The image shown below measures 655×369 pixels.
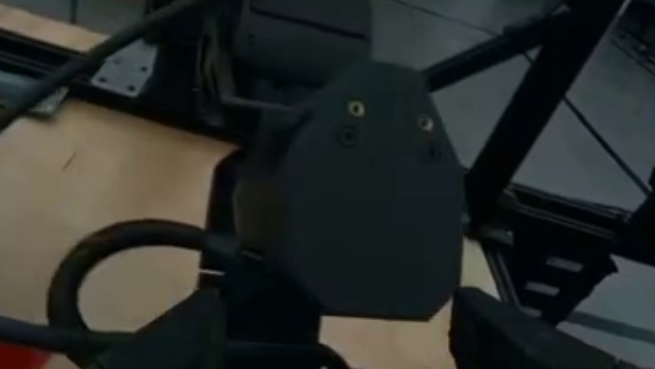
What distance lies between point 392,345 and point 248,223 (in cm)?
30.1

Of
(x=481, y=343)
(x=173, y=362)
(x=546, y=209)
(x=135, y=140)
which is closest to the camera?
(x=173, y=362)

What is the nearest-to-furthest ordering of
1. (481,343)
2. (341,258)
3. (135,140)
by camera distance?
(481,343), (341,258), (135,140)

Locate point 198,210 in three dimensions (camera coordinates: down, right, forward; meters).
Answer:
(0.024, -0.116, 0.506)

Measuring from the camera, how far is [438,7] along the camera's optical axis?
14.682 feet

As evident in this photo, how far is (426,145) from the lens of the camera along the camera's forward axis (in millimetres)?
178

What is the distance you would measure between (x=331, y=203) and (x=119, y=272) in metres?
0.297

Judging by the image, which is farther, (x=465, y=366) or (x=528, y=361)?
(x=465, y=366)

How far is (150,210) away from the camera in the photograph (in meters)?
0.484

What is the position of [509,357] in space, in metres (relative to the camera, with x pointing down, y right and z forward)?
(0.025, 0.027, 0.084)

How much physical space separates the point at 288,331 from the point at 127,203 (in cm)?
33.2

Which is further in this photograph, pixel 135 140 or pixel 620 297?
pixel 620 297

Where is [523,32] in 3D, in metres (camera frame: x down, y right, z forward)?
(-0.141, 0.182, 0.554)

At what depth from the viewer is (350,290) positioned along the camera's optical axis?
16.3 centimetres

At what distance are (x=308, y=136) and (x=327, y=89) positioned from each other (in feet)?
0.053

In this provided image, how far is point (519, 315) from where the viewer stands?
0.094 meters

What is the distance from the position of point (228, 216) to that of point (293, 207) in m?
0.075

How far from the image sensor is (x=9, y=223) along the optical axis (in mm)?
413

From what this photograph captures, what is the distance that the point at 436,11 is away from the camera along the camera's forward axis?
4.511 m

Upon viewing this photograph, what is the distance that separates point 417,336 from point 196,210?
21.9 cm

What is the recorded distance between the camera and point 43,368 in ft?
1.075

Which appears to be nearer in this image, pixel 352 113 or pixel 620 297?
pixel 352 113

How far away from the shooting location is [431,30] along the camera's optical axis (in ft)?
13.243
